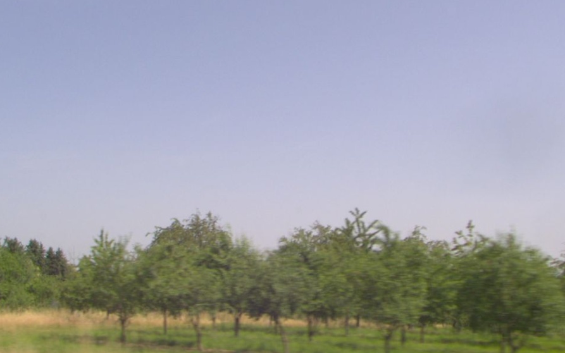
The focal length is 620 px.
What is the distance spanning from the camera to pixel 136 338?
27955mm

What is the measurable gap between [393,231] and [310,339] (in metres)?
6.13

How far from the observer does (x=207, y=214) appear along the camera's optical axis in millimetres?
62247

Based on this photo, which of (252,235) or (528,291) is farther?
(252,235)

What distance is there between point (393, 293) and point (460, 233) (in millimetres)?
18964

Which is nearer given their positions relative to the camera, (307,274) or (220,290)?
(220,290)

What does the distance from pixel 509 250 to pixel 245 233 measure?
1338 centimetres

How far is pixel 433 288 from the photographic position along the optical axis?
30.5 m

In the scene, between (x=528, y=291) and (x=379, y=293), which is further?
(x=379, y=293)

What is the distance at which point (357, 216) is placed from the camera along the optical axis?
46546mm

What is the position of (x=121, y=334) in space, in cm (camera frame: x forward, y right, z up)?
(2813, -757, -710)

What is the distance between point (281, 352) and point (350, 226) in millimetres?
21259

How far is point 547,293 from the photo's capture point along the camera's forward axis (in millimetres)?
18824

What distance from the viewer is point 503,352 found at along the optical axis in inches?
998

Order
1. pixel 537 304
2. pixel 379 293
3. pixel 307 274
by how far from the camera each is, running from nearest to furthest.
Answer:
pixel 537 304 → pixel 379 293 → pixel 307 274

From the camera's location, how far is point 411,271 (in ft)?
74.7

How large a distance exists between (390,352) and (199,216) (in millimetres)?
41188

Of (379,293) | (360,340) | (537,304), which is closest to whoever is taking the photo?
(537,304)

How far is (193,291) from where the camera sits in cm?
2406

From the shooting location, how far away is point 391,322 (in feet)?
71.5

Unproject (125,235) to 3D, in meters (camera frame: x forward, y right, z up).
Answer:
(26.79, -6.88, -2.48)

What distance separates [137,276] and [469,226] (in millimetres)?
25367

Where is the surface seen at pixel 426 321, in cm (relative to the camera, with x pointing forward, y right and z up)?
(2669, 619, -600)
